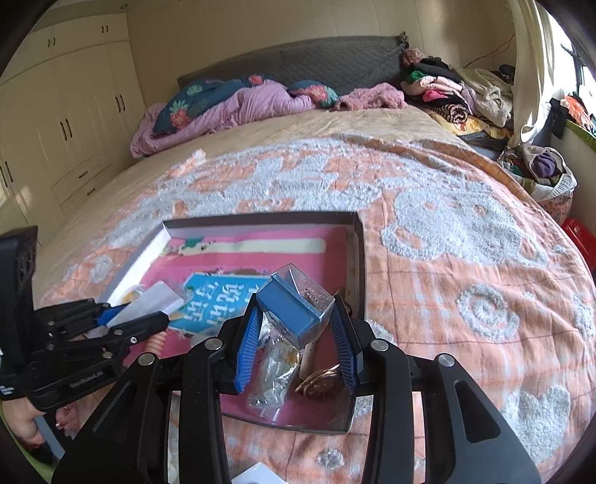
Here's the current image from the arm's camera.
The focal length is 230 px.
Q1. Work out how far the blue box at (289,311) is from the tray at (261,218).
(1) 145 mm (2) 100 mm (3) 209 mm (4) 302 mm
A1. 3

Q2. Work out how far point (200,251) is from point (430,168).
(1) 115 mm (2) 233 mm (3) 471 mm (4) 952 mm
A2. 3

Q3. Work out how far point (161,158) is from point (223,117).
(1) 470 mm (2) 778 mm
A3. 1

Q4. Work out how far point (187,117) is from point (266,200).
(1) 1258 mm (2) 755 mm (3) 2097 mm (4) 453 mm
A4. 1

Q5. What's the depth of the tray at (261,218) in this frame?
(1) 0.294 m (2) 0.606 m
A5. 1

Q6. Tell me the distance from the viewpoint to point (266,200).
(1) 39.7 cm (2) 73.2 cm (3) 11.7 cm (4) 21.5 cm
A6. 1

